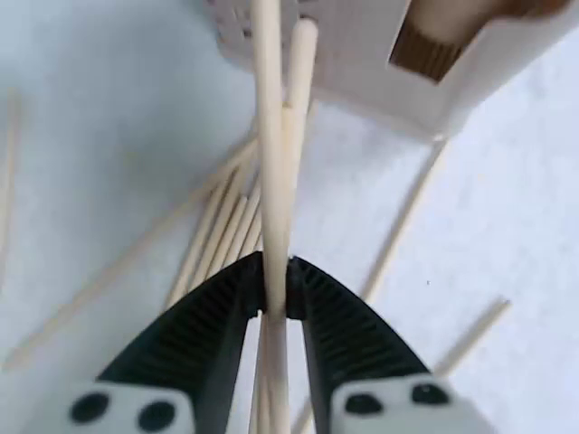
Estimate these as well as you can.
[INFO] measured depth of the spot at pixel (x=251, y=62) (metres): 0.221
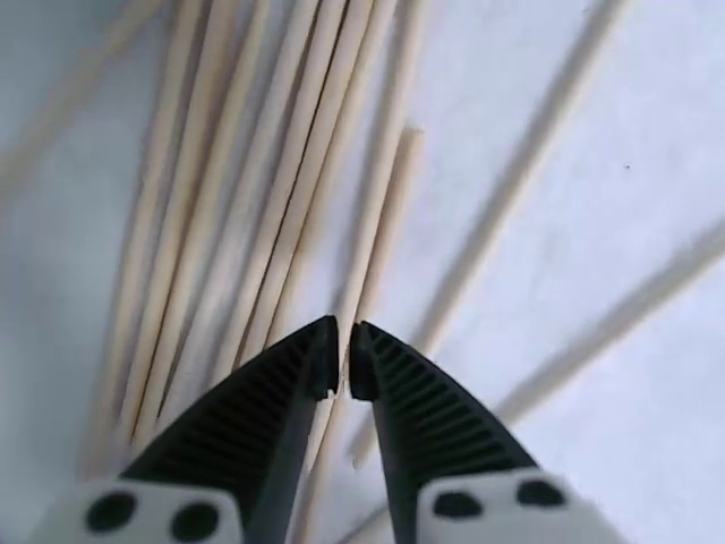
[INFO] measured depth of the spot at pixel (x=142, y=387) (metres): 0.166
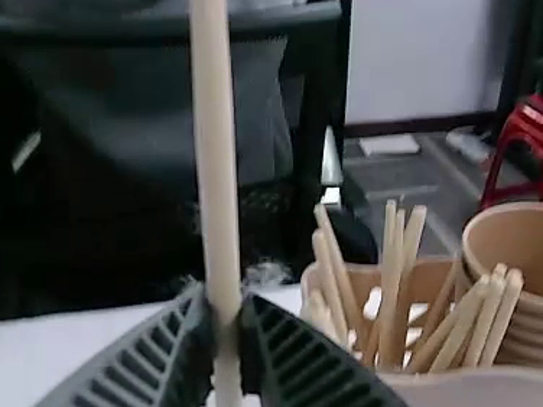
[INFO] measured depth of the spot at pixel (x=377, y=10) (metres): 2.715
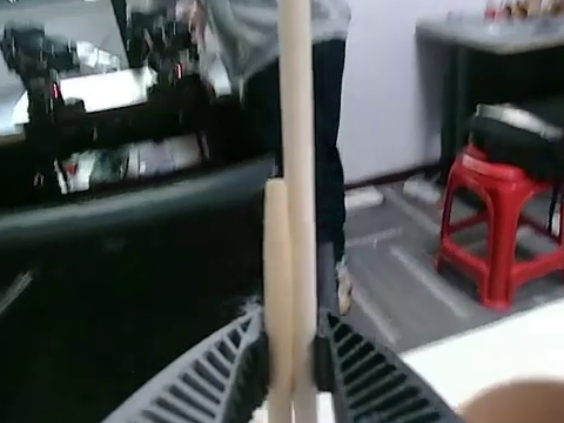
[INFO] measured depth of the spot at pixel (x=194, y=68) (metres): 1.224
